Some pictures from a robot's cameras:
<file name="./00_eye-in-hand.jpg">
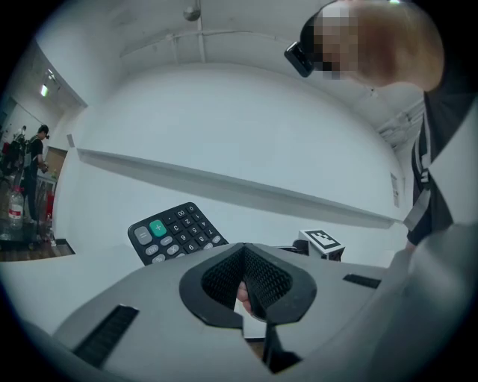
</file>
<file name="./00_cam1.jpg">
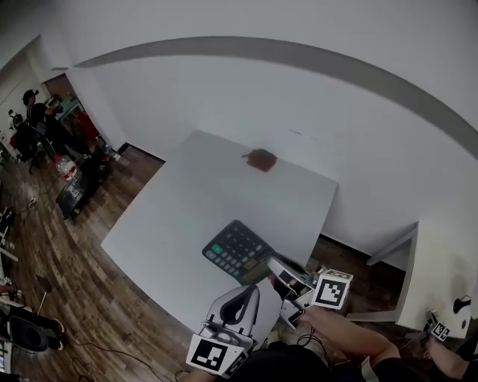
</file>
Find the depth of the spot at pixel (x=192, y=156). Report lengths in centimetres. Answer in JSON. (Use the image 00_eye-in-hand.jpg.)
{"result_cm": 67.5}

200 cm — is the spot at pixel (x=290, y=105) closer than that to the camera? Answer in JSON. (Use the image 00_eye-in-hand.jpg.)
{"result": true}

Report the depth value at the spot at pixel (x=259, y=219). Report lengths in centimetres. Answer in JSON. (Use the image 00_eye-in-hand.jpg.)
{"result_cm": 77.6}

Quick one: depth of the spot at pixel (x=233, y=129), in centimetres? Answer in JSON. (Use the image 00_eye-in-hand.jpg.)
{"result_cm": 72.7}

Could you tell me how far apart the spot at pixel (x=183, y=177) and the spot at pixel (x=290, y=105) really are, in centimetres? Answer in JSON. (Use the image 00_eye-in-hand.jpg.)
{"result_cm": 104.5}

